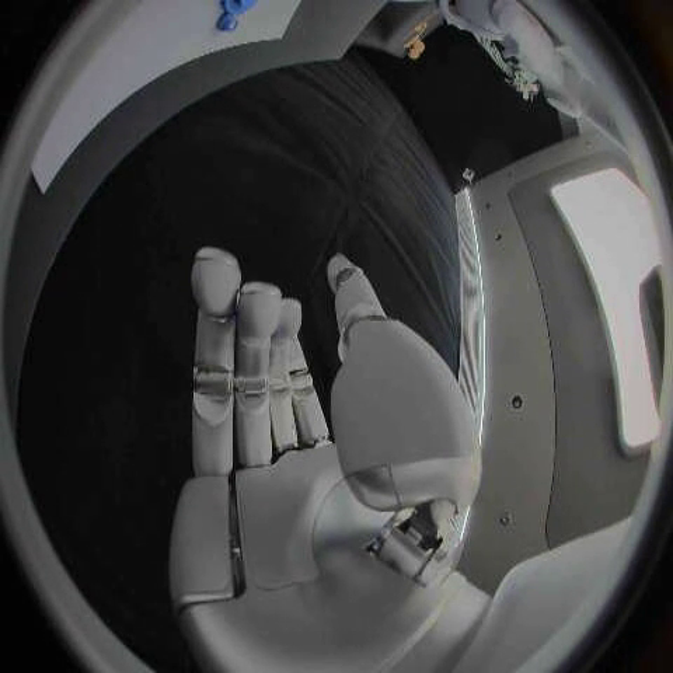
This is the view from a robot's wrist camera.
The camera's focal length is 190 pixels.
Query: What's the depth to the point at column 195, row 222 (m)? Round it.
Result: Roughly 0.46m.
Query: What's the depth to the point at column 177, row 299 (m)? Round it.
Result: Roughly 0.41m.
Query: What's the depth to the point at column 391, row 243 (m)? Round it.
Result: Roughly 0.98m.
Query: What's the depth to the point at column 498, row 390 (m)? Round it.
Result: Roughly 1.11m.
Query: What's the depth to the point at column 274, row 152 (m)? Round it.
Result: Roughly 0.63m.
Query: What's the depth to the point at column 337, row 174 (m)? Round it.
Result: Roughly 0.82m.
